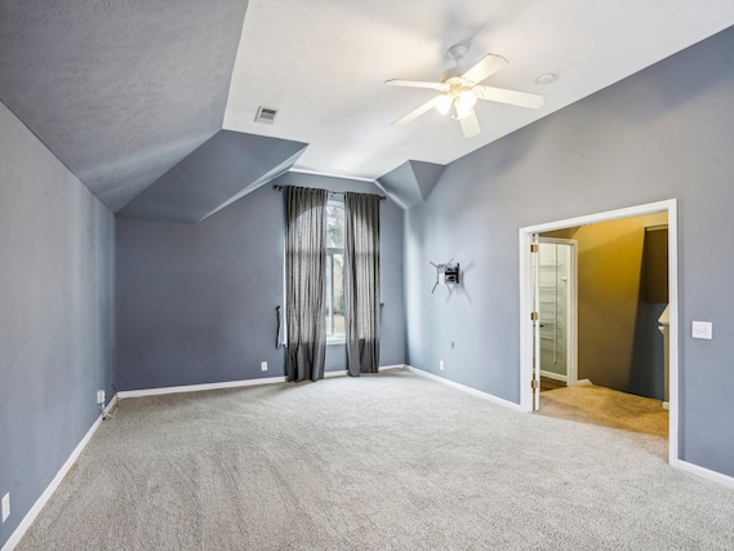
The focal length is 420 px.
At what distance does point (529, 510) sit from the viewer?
2.48 meters

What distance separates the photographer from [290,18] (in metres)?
2.61

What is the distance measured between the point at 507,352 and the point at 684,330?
6.09 feet

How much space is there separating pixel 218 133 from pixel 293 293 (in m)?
2.38

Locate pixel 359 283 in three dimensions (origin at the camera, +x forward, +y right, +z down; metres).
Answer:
(6.39, -0.11, 0.12)

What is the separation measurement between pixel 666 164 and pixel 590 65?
947 mm

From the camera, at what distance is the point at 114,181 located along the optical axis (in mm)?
4080

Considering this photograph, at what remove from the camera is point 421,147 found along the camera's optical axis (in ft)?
16.5

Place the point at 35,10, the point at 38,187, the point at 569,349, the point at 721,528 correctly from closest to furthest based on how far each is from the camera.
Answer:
the point at 35,10 < the point at 721,528 < the point at 38,187 < the point at 569,349

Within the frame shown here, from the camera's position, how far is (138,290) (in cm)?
539

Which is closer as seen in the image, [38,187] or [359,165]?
[38,187]

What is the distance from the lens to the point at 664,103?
3086mm

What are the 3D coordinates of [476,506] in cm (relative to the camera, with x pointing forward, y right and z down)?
(254, 67, 141)

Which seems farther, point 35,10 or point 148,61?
point 148,61

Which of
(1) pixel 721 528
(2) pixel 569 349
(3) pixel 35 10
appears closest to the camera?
(3) pixel 35 10

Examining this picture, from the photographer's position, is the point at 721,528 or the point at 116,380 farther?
the point at 116,380

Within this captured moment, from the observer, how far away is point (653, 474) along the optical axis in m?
2.89

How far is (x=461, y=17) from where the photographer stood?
8.42 feet

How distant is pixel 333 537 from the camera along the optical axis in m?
2.26

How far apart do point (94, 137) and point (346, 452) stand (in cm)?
298

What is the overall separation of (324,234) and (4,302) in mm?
4173

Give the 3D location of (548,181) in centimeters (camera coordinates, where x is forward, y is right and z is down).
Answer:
(408, 180, -93)

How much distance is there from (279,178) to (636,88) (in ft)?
14.5
